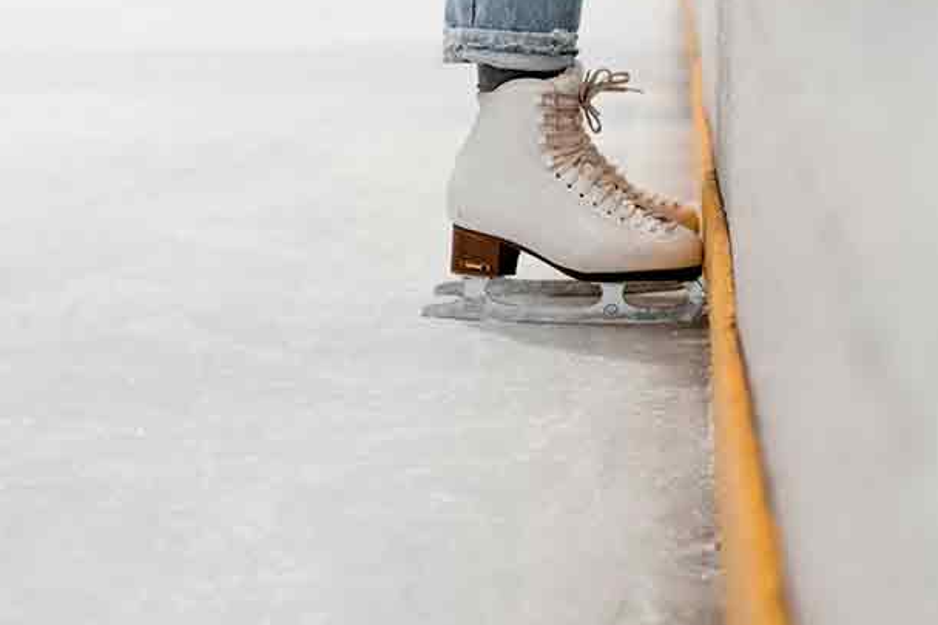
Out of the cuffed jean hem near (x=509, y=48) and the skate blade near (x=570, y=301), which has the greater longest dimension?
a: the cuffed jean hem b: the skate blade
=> b
